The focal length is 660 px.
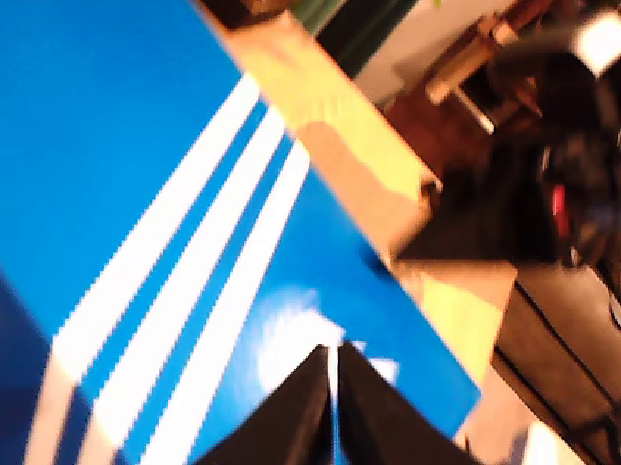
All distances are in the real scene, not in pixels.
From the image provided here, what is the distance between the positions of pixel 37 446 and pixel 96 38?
0.187 meters

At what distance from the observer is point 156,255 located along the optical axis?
0.888 feet

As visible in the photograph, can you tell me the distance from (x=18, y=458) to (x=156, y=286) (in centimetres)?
8.0

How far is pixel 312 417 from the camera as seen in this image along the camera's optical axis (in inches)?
3.95

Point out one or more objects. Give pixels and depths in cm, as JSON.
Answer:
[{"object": "lid", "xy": [50, 150], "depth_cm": 26.6}]

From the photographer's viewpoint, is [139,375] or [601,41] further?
[601,41]

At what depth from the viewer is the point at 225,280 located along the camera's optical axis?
0.943 feet

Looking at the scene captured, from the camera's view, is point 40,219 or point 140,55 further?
point 140,55

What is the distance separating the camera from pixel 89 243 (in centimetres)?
25.3

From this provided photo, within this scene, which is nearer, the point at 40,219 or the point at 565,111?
the point at 40,219

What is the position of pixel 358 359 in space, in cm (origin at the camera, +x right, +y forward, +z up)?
(0.9, 12.2, -2.3)

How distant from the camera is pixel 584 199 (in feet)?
1.114

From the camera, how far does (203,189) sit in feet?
1.017

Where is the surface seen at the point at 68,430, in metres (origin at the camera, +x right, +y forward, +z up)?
(-0.082, 0.229, -0.067)

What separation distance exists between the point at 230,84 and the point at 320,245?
0.105 m

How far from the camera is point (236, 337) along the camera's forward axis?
0.273 meters

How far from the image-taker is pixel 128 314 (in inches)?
9.73

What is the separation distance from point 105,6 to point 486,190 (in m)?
0.219
